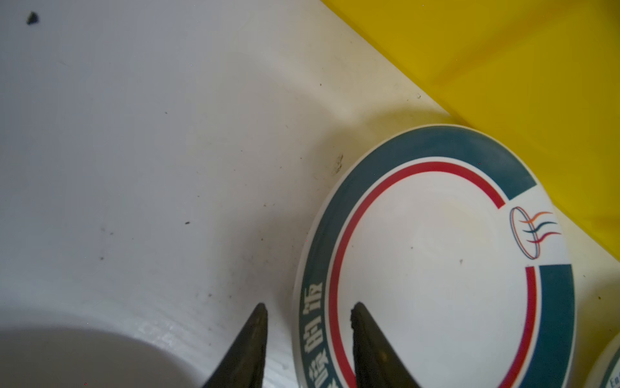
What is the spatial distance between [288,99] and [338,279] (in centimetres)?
9.3

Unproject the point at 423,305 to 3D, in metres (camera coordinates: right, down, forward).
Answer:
(0.069, 0.065, 0.130)

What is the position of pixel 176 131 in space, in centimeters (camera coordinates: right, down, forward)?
(-6.4, -2.6, 10.5)

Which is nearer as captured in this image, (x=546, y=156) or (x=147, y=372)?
(x=147, y=372)

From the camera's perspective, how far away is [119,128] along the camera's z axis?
99mm

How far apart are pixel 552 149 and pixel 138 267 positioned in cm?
22.4

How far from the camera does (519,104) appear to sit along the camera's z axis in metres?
0.11

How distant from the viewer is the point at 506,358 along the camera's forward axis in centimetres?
13.9

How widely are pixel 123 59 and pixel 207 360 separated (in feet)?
0.45

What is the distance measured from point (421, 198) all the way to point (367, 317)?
0.08m

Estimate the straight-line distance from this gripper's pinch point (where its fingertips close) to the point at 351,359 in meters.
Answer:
0.04

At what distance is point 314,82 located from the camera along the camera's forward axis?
0.12m

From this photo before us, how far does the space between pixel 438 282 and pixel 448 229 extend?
1.24 inches

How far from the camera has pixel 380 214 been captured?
0.410 ft

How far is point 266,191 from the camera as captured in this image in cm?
11.3

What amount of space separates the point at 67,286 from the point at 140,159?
0.06 metres

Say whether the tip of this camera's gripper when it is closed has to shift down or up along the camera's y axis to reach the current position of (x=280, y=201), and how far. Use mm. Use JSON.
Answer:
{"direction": "up", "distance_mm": 45}

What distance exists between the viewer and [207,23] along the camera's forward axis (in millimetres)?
112

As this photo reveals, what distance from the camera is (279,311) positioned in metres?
0.11

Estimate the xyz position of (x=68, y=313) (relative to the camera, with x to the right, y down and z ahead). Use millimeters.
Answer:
(-99, 48, 90)

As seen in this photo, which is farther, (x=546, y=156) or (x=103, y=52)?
(x=546, y=156)

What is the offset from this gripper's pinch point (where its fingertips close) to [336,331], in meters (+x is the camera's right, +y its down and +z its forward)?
(0.015, 0.016, 0.016)

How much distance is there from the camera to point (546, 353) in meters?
0.14

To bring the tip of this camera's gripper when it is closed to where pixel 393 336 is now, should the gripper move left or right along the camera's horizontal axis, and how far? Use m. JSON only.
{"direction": "right", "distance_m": 0.049}
